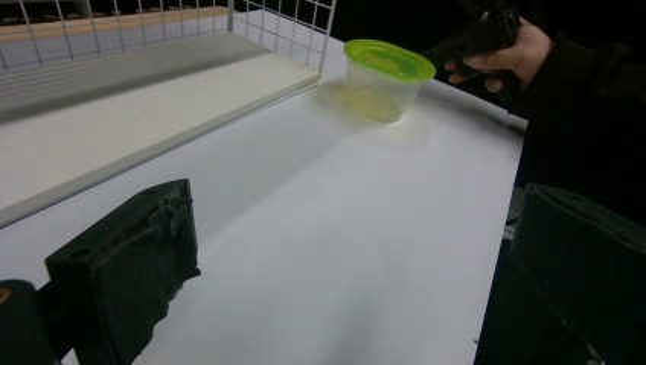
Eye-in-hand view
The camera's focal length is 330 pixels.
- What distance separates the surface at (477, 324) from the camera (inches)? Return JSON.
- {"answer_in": 7.9}
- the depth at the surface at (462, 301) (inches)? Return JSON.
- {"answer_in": 8.3}
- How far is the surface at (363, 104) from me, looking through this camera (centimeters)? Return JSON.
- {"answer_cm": 36.8}
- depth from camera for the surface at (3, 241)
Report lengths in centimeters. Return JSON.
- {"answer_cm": 17.9}
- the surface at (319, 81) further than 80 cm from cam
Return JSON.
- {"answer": false}
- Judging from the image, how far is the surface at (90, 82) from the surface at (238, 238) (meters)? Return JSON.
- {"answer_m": 0.208}
